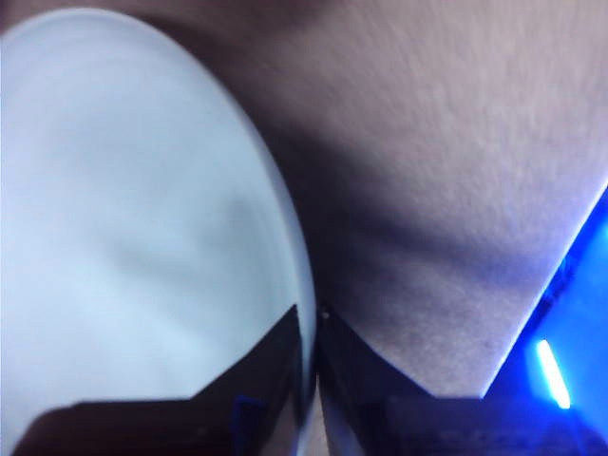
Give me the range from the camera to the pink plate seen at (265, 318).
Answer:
not found
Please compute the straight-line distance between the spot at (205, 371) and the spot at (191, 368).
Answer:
0.7 centimetres
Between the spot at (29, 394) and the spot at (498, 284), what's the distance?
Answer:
20.7 centimetres
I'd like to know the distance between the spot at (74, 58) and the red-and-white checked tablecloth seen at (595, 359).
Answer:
not in view
